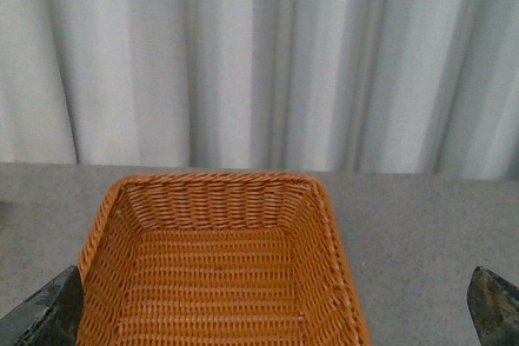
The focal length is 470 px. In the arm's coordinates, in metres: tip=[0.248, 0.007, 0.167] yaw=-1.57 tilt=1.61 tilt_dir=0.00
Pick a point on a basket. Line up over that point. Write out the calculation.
Basket: at (98, 240)
Where the gripper would land: below the picture
Offset right in the picture ~ -0.136 m
Offset up in the picture ~ 0.288 m
Picture right, in the arm's axes = (cos(yaw), sin(yaw)) = (cos(-1.57), sin(-1.57)) = (0.001, -1.000)
Picture up, in the arm's axes = (-sin(yaw), cos(yaw)) = (1.000, 0.001)
Move = offset right * picture right + offset up * picture up = -0.136 * (0.001, -1.000) + 0.288 * (1.000, 0.001) = (0.288, 0.136) m
Target = tip + move = (0.248, 0.007) + (0.288, 0.136) = (0.536, 0.143) m
Length of the move = sqrt(0.288**2 + 0.136**2) = 0.318 m
Already lined up (within 0.02 m)? 0.318 >= 0.02, so no
